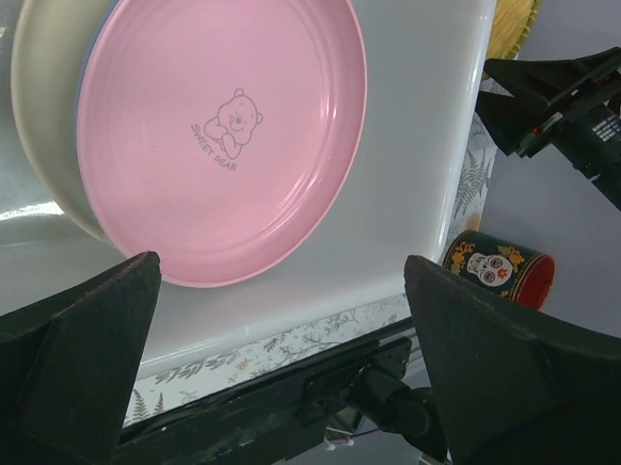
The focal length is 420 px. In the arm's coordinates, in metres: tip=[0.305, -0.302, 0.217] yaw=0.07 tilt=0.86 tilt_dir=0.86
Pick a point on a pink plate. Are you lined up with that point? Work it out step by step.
Pink plate: at (221, 105)
Going straight down, the gripper lands at: (159, 198)
Error right in the image: about 0.043 m
Error up in the image: about 0.048 m
Image right, in the arm's axes = (cos(yaw), sin(yaw)) = (cos(0.07), sin(0.07)) = (0.998, 0.070)
Image up, in the arm's axes = (-sin(yaw), cos(yaw)) = (-0.070, 0.998)
Move = error right * image right + error up * image up = 0.043 * (0.998, 0.070) + 0.048 * (-0.070, 0.998) = (0.040, 0.051) m
New position = tip + move = (0.305, -0.302) + (0.040, 0.051) = (0.345, -0.251) m
Distance to move = sqrt(0.040^2 + 0.051^2) = 0.065 m
Lined up (within 0.02 m)? 0.065 >= 0.02, so no
